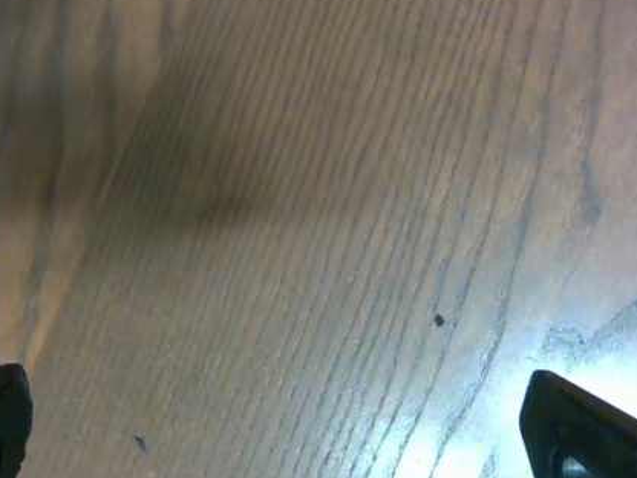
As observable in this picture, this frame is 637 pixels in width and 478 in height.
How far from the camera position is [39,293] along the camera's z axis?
0.193m

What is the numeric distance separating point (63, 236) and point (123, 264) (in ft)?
0.089

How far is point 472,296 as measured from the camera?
0.199 m

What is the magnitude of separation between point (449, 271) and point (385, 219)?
1.26 inches

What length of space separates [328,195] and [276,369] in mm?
72

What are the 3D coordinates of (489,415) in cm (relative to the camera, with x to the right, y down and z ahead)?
(6.6, 6.9, 20.1)

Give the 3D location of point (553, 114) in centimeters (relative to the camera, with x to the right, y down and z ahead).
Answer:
(9.0, -4.8, 19.7)

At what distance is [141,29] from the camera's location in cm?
19.0

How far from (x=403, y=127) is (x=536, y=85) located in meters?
0.053

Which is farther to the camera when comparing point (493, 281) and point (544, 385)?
point (493, 281)

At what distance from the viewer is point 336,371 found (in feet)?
0.651

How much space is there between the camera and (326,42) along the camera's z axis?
0.632 ft

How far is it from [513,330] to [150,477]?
15.6cm

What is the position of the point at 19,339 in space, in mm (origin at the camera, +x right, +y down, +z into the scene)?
(-122, 41, 193)

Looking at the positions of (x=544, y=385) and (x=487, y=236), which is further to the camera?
(x=487, y=236)

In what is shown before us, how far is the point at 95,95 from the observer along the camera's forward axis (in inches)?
7.50

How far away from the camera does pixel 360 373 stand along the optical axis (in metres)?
0.199

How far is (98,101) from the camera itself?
0.191 m

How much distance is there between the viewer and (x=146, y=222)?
0.193 m
